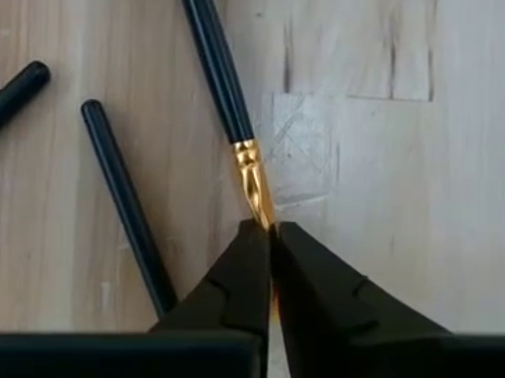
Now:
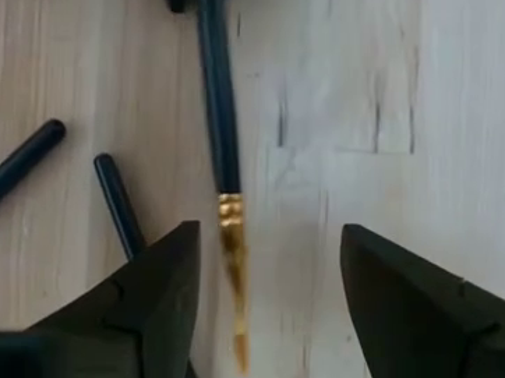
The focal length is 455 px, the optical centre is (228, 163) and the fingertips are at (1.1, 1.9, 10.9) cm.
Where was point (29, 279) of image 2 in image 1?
[12, 237]
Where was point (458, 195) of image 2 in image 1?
[484, 146]
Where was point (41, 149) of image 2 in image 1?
[22, 95]
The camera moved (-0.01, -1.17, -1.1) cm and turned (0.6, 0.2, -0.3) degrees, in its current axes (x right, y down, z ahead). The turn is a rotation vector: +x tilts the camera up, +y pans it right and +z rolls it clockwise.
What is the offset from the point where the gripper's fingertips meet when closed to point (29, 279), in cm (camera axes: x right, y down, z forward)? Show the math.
Same point in image 1: (12, 237)
Lens distortion: small
Corrected for the turn = (12, 237) rotated by (-0.6, -0.2, 0.3) degrees = (9, 241)
Parallax in y = 241 − 279 = -38 px
Pixels from centre = 241 − 163 = 78 px
Depth = (focal length × move down − pixels from centre × move ahead) / parallax = (455 × (-1.17) − 78 × (-1.1)) / (-38) = (-532.35 − (-85.8)) / (-38) = -446.55 / (-38) = 11.8 cm
Right of the camera = (x − centre x) × depth / focal length = (29 − 228) × 11.8 / 455 = -5.2 cm
Down from the camera = (y − centre y) × depth / focal length = (279 − 163) × 11.8 / 455 = 3.0 cm
Offset = (right, down, depth) − fingertips = (-5.2, 3.0, 11.8) − (1.1, 1.9, 10.9) = (-6.3, 1.1, 0.9) cm
Would closing now pinch that exact spot? no
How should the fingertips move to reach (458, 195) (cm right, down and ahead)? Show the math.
Same point in image 1: (484, 146)
Lens distortion: small
Corrected for the turn = (484, 146) rotated by (-0.6, -0.2, 0.3) degrees = (482, 152)
Parallax in y = 152 − 195 = -43 px
Pixels from centre = 152 − 163 = -11 px
Depth = (focal length × move down − pixels from centre × move ahead) / parallax = (455 × (-1.17) − (-11) × (-1.1)) / (-43) = (-532.35 − 12.1) / (-43) = -544.45 / (-43) = 12.7 cm
Right of the camera = (x − centre x) × depth / focal length = (458 − 228) × 12.7 / 455 = 6.4 cm
Down from the camera = (y − centre y) × depth / focal length = (195 − 163) × 12.7 / 455 = 0.9 cm
Offset = (right, down, depth) − fingertips = (6.4, 0.9, 12.7) − (1.1, 1.9, 10.9) = (5.3, -1.0, 1.8) cm
Would closing now pinch that exact spot? no
